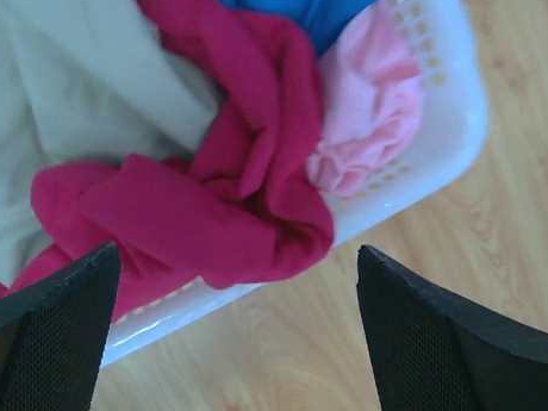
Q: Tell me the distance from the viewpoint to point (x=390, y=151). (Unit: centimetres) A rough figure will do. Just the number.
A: 27
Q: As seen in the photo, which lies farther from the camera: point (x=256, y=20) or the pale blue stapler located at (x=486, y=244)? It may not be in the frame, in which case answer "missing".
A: missing
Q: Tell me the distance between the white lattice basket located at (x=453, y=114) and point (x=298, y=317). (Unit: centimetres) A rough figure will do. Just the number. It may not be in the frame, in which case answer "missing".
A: 20
